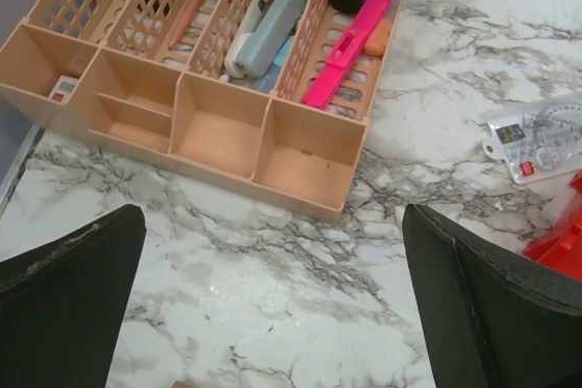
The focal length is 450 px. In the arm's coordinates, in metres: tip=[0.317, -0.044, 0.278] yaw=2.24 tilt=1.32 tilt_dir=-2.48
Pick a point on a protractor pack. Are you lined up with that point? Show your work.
Protractor pack: pixel (569, 136)
Where the gripper would land if lowered straight down: (281, 312)
Offset right in the image ≈ 0.292 m
Offset up in the image ≈ 0.168 m
Image right, in the arm's axes = (cos(yaw), sin(yaw)) = (cos(2.24), sin(2.24)) = (-0.620, 0.784)
Image up, in the arm's axes = (-sin(yaw), cos(yaw)) = (-0.784, -0.620)
Move = offset right · image right + offset up · image up = 0.292 · (-0.620, 0.784) + 0.168 · (-0.784, -0.620) = (-0.313, 0.125) m
Goal = tip + move = (0.317, -0.044) + (-0.313, 0.125) = (0.004, 0.081) m
Distance to move = √((-0.313)² + 0.125²) = 0.337 m
Lined up (within 0.02 m)? 0.337 ≥ 0.02, so no
